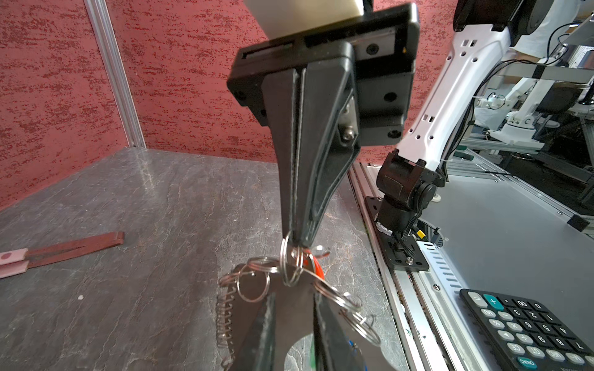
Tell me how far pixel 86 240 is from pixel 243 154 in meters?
0.457

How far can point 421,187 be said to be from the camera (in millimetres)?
336

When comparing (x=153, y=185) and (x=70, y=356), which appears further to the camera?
(x=153, y=185)

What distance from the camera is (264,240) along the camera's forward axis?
390 millimetres

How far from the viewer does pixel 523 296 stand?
335 mm

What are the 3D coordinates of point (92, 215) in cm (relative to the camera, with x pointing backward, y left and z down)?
(-40.5, 39.3, 5.6)

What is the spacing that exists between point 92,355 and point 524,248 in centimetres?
72.2

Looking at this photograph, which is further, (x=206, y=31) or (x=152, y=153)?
(x=152, y=153)

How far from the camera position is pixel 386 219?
1.322ft

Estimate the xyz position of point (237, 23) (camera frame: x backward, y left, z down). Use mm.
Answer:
(-555, 151, -400)

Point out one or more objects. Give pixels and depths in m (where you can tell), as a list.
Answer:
- keyring (257,279)
- dark flat blade (73,246): 0.334 m

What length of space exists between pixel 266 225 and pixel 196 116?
1.526 feet

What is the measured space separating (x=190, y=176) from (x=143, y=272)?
27.9cm

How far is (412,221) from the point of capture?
15.01 inches

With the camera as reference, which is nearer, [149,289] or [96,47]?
[149,289]

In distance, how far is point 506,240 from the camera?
1.450 feet

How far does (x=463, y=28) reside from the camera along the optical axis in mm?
314

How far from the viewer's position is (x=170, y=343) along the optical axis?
0.244 metres
